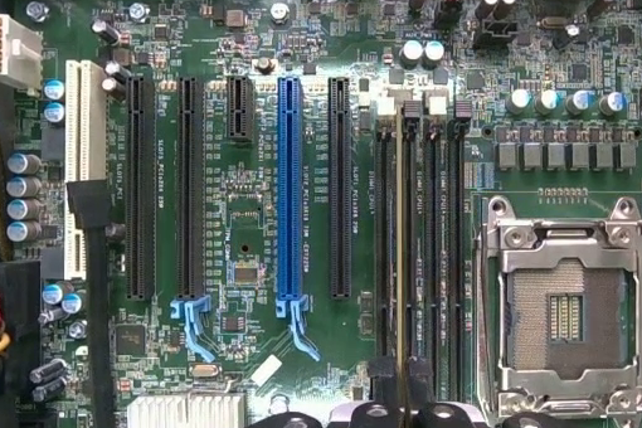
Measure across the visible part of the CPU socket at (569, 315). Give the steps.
Real span ≈ 8.3 cm
Opposite edges: (566, 219), (573, 417)
Span in the image = √((573 - 566)² + (417 - 219)²) = 198 px
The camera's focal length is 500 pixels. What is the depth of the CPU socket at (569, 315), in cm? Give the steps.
Depth = focal length × real span / span in the image = 500 × 8.3 / 198 = 21.0 cm
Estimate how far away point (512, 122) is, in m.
0.211
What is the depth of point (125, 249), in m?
0.203
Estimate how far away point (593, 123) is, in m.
0.213
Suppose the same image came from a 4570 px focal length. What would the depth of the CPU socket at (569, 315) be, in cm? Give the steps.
Depth = focal length × real span / span in the image = 4570 × 8.3 / 198 = 191.6 cm
